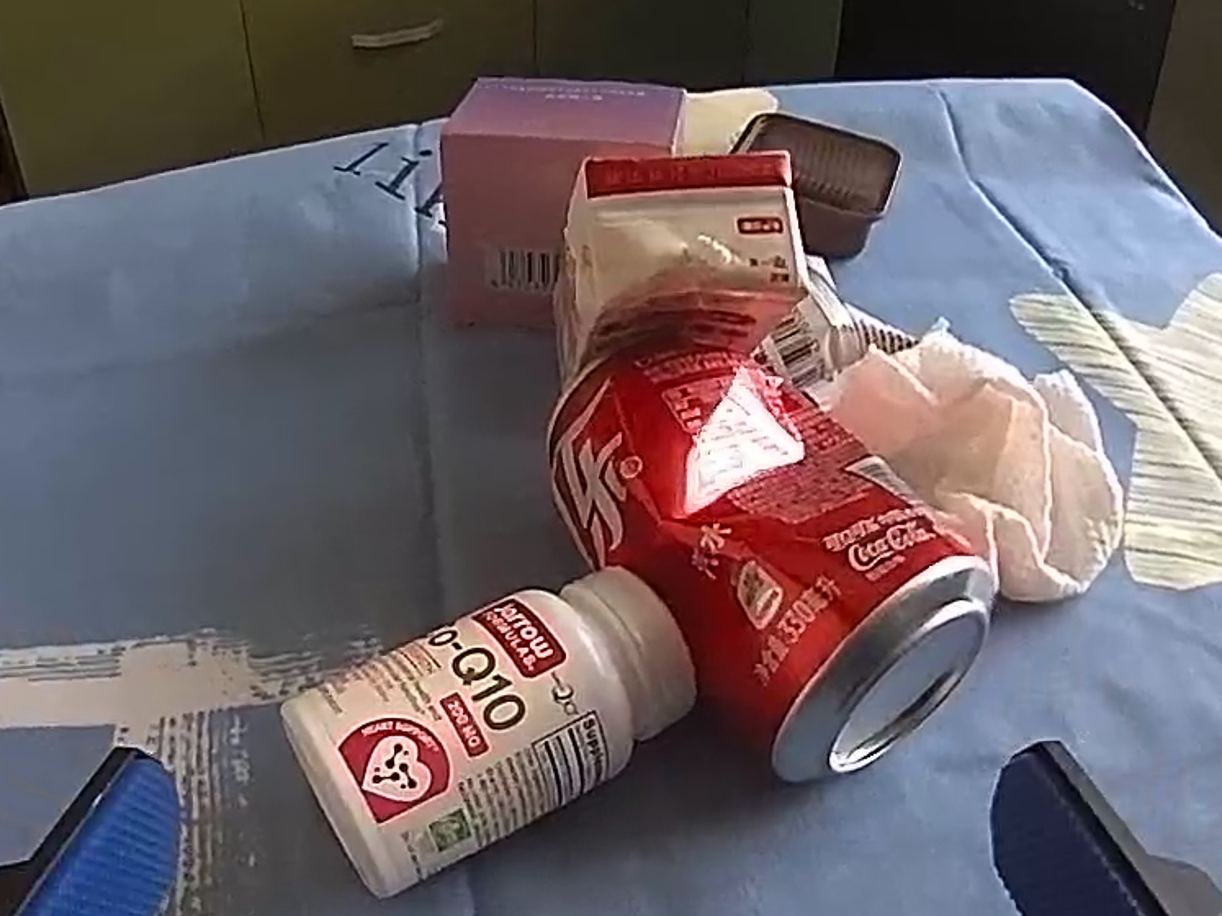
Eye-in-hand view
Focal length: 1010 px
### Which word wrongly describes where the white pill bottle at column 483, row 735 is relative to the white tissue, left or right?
right

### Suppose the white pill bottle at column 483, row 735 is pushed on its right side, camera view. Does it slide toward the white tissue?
no

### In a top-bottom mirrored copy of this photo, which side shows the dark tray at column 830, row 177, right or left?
right

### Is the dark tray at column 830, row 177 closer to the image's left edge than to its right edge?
no

